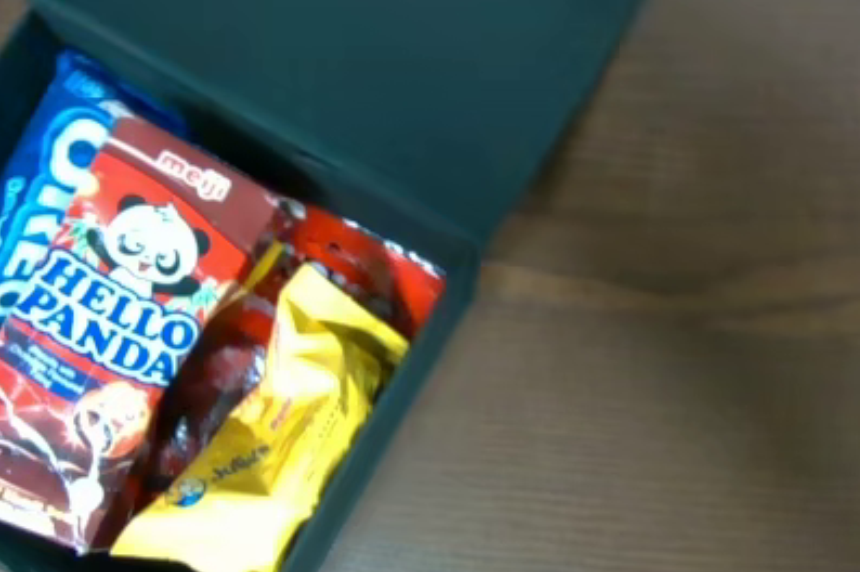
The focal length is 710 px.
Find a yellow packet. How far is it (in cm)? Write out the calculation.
Location: (217, 523)
Edge pixels: (192, 567), (363, 309)
Apparent span = √((363 - 192)² + (567 - 309)²) = 310 px
Physical span ≈ 10.8 cm
Distance from the camera = focal length · physical span / apparent span = 710 · 10.8 / 310 = 24.7 cm
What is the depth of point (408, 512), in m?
0.322
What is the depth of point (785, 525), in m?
0.330
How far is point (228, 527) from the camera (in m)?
0.243
